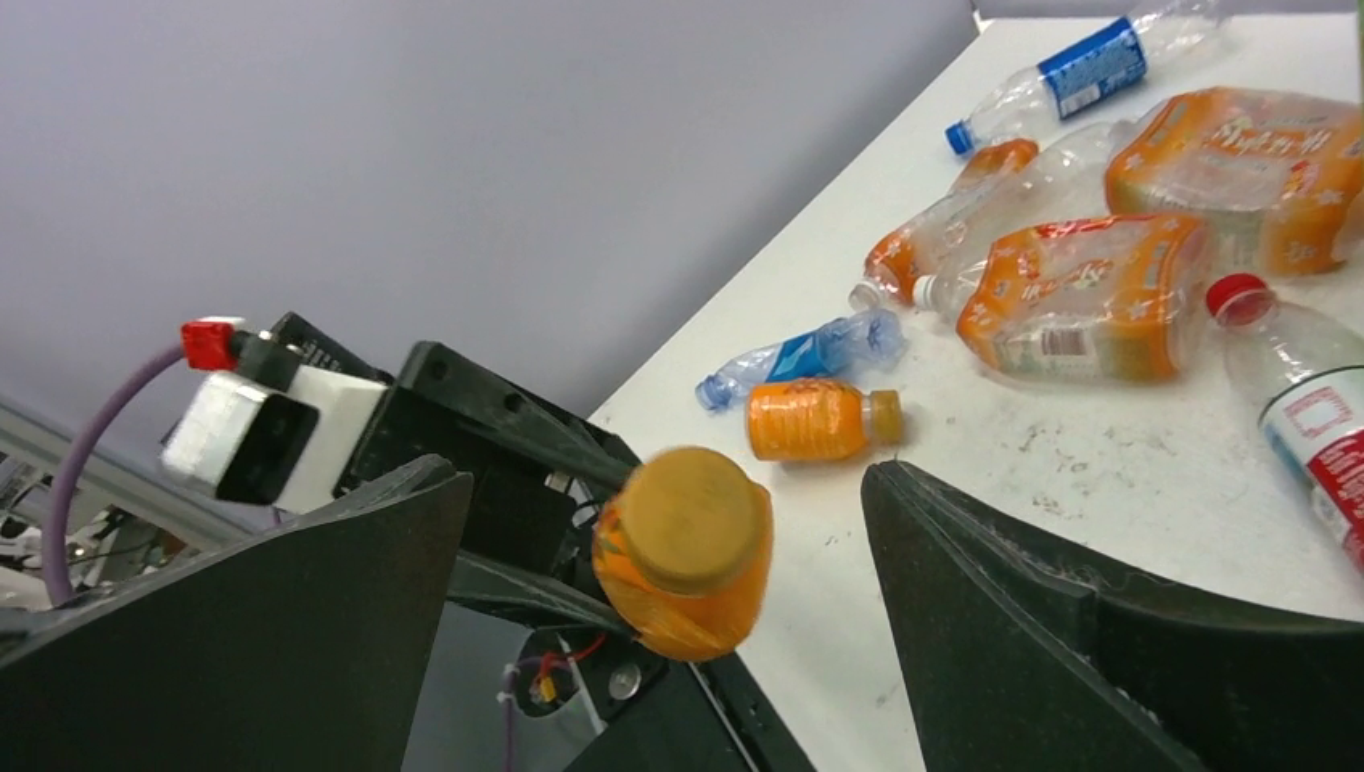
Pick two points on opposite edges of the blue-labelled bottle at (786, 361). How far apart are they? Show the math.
Physical size ≈ 20.3 cm
Edges: (697, 386), (902, 331)
Size in pixels = √((902 − 697)² + (386 − 331)²) = 212 px
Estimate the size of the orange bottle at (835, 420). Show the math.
Physical size ≈ 11.9 cm
Edges: (748, 420), (903, 420)
Size in pixels = 903 − 748 = 155 px
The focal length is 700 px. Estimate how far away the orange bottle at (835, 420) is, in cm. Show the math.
Depth = focal length × physical size / size in pixels = 700 × 11.9 / 155 = 53.7 cm
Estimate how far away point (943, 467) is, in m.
0.514
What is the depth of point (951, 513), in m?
0.109
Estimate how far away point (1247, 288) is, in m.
0.417
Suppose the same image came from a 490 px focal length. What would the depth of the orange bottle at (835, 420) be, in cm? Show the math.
Depth = focal length × physical size / size in pixels = 490 × 11.9 / 155 = 37.6 cm
